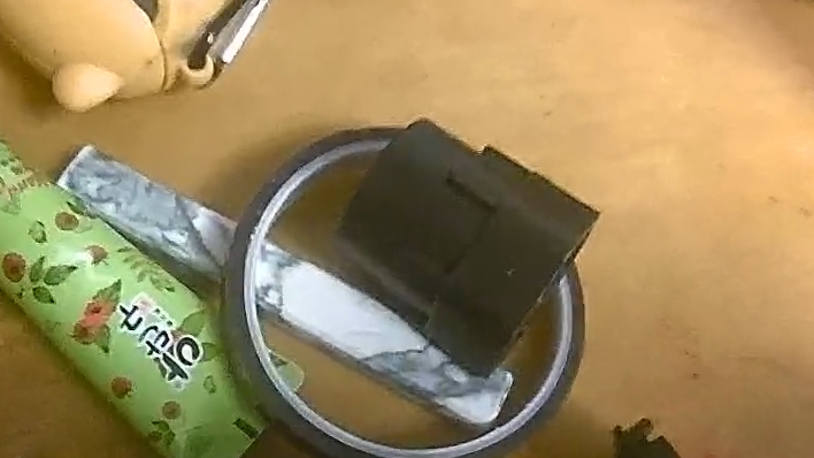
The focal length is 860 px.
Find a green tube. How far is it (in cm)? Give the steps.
Position in the image: (127, 325)
Edges: (39, 329), (127, 243)
Apparent span = √((127 − 39)² + (329 − 243)²) = 123 px
Real span ≈ 2.8 cm
Distance from the camera = focal length × real span ÷ apparent span = 860 × 2.8 ÷ 123 = 19.6 cm
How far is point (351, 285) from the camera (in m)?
0.20
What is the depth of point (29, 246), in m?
0.18
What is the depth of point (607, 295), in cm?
22.1
